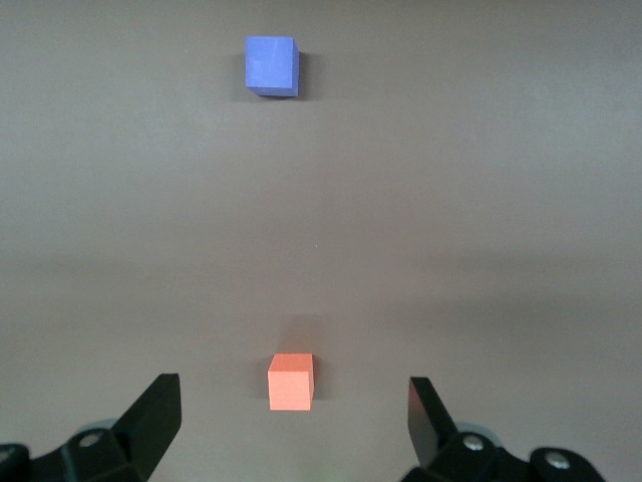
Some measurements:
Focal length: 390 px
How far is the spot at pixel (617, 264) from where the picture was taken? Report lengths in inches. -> It's 22.4 inches away.
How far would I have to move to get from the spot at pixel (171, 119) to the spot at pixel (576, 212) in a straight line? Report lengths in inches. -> 23.8 inches
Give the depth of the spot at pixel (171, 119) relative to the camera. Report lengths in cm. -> It's roughly 56.4 centimeters from the lens.
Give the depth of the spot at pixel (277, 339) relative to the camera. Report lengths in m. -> About 0.620 meters from the camera.
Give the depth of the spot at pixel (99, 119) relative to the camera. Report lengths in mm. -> I'd estimate 569 millimeters.
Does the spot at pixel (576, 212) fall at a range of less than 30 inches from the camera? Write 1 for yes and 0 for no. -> 1
